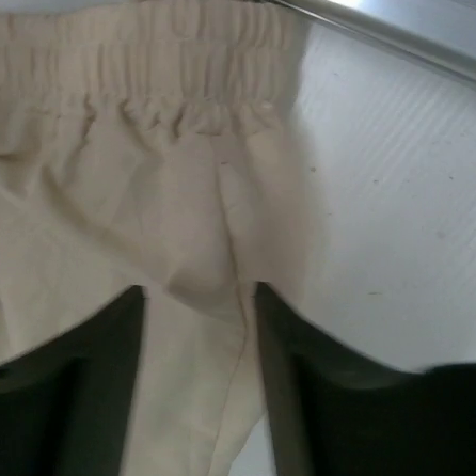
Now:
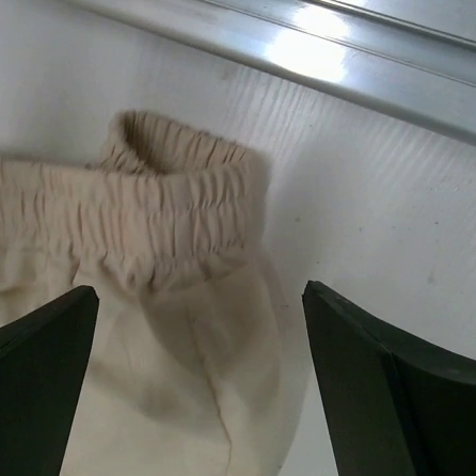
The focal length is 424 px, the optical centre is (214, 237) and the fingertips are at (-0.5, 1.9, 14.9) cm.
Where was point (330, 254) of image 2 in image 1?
[343, 205]
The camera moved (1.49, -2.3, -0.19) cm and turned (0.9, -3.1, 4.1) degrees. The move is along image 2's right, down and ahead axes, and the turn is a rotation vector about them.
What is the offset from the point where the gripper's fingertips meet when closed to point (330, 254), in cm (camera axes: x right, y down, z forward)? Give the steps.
Same point in image 1: (343, 205)
Lens distortion: small
Without the rotation = (343, 205) rotated by (-0.9, 3.1, -4.1) degrees = (366, 201)
Parallax in y = 201 - 254 = -53 px
Pixels from centre = 201 - 237 = -36 px
Depth = (focal length × move down - pixels from centre × move ahead) / parallax = (424 × (-2.3) - (-36) × (-0.19)) / (-53) = (-975.2 - 6.84) / (-53) = -982.04 / (-53) = 18.5 cm
Right of the camera = (x - centre x) × depth / focal length = (330 - 214) × 18.5 / 424 = 5.1 cm
Down from the camera = (y - centre y) × depth / focal length = (254 - 237) × 18.5 / 424 = 0.7 cm
Offset = (right, down, depth) - fingertips = (5.1, 0.7, 18.5) - (-0.5, 1.9, 14.9) = (5.6, -1.2, 3.6) cm
Between the fingers? no
